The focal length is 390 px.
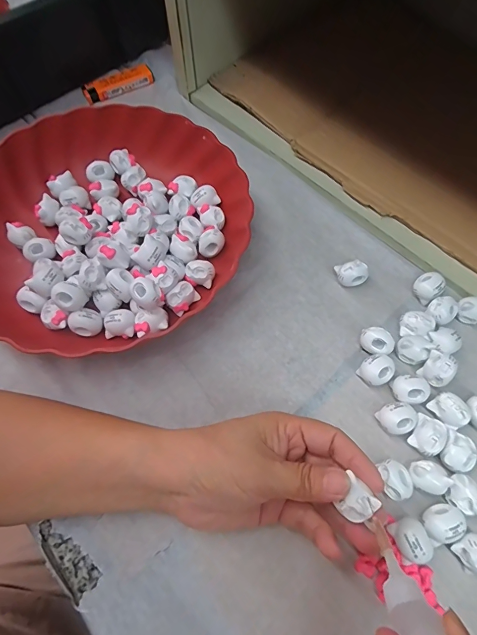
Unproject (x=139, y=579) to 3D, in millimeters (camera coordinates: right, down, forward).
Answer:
(-64, 169, 249)

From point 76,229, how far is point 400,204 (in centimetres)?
29.4

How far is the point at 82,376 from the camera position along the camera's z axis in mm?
306

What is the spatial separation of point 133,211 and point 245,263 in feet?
0.35

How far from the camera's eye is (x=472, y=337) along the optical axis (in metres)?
0.32

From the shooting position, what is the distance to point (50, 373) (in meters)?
0.31

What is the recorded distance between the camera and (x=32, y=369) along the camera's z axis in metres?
0.31

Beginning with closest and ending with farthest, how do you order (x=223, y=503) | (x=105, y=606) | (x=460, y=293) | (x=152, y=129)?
(x=223, y=503) < (x=105, y=606) < (x=460, y=293) < (x=152, y=129)

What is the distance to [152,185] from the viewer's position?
0.36m

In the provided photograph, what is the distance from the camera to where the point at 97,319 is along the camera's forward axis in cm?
31.1

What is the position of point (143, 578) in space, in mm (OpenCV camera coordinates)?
(-62, 168, 250)

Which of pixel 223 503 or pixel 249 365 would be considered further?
pixel 249 365

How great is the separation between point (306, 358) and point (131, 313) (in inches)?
5.71

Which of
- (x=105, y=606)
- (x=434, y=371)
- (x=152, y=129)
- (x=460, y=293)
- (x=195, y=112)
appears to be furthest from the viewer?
(x=195, y=112)

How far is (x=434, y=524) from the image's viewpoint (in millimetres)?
247

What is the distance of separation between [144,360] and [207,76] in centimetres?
33.9

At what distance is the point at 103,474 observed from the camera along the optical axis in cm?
23.5

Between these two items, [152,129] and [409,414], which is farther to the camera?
[152,129]

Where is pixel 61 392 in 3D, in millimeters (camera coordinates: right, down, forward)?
(-139, 58, 303)

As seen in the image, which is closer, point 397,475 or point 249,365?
point 397,475

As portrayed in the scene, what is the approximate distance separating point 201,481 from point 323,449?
0.08 metres

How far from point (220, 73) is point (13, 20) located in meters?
0.21

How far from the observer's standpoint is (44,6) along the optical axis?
0.38 meters
